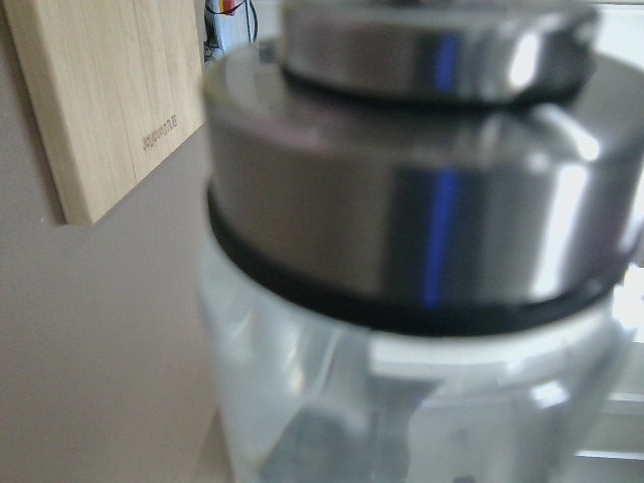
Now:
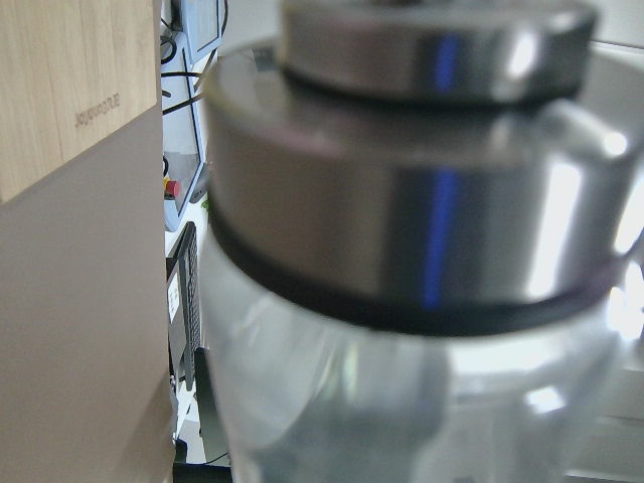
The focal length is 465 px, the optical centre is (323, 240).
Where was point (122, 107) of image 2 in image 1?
[179, 126]
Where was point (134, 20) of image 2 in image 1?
[183, 45]
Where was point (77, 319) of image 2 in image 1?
[156, 325]
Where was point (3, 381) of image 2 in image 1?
[102, 384]
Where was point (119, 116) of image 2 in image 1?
[177, 135]
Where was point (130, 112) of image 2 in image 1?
[186, 130]
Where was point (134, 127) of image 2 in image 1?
[189, 144]
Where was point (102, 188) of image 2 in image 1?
[167, 203]
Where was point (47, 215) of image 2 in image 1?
[125, 232]
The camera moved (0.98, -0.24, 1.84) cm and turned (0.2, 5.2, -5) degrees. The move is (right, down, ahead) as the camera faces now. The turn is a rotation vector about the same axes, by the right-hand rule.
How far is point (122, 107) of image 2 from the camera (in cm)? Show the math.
In image 1: (179, 126)
Lens distortion: small
With the camera's turn undone = (179, 126) rotated by (-0.2, -5.2, 5) degrees = (142, 110)
Shift in x = 142 - 122 = 20 px
Pixels from centre = 142 - 323 = -181 px
Depth = (focal length * move right - pixels from centre * move ahead) / shift = (465 * 0.98 - (-181) * 1.84) / 20 = (455.7 - (-333.04)) / 20 = 788.74 / 20 = 39.4 cm
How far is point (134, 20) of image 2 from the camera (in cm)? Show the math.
In image 1: (183, 45)
Lens distortion: small
With the camera's turn undone = (183, 45) rotated by (-0.2, -5.2, 5) degrees = (154, 27)
Shift in x = 154 - 134 = 20 px
Pixels from centre = 154 - 323 = -169 px
Depth = (focal length * move right - pixels from centre * move ahead) / shift = (465 * 0.98 - (-169) * 1.84) / 20 = (455.7 - (-310.96)) / 20 = 766.66 / 20 = 38.3 cm
